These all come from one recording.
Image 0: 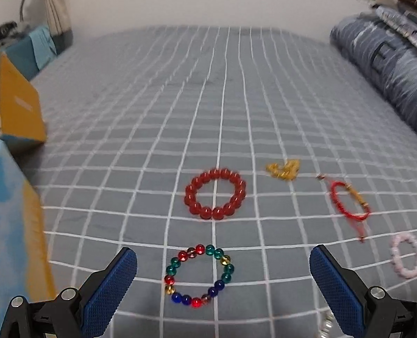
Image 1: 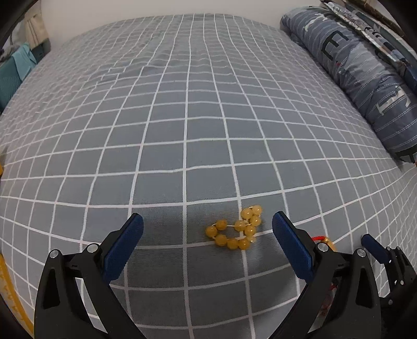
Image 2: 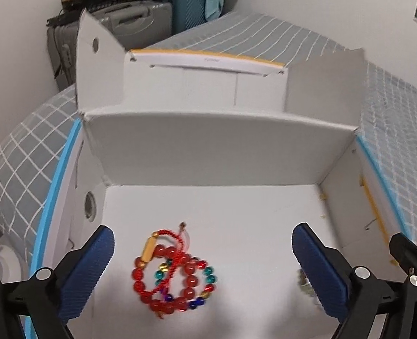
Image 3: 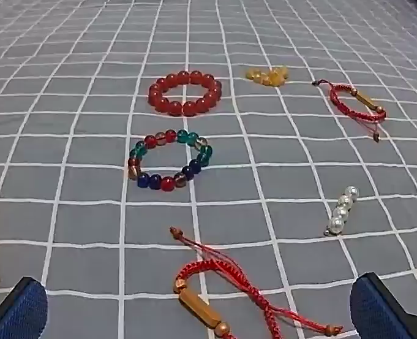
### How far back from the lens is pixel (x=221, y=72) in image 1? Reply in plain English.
I'd say 28.5 cm.

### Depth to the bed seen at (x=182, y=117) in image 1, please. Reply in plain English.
Its depth is about 19.7 cm.

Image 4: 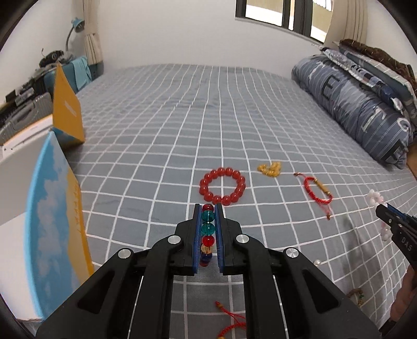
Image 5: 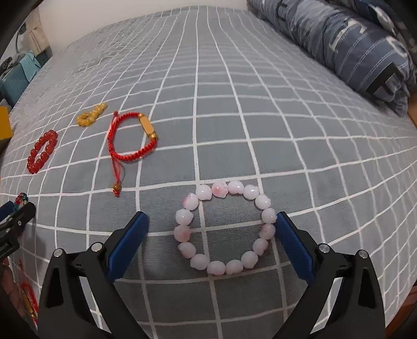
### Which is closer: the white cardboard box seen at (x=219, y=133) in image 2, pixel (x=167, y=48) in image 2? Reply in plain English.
It looks like the white cardboard box seen at (x=219, y=133) in image 2 is nearer.

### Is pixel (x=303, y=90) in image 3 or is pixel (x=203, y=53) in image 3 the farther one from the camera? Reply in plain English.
Pixel (x=203, y=53) in image 3 is further.

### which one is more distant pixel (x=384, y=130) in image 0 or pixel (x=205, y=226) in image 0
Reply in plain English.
That's pixel (x=384, y=130) in image 0.

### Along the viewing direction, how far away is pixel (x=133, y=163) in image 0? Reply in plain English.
29.2 cm or so.

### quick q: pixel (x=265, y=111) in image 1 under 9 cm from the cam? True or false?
False.

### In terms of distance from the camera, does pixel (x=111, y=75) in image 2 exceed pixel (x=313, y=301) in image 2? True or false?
True.

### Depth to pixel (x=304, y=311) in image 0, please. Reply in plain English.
Pixel (x=304, y=311) in image 0 sits about 15.2 cm away.

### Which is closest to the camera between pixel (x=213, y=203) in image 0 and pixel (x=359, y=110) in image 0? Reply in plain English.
Closer: pixel (x=213, y=203) in image 0

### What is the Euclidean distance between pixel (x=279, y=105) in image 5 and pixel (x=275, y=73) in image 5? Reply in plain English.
Roughly 11.1 cm.

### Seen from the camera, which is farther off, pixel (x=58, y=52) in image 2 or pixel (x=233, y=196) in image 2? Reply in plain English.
Pixel (x=58, y=52) in image 2 is farther.

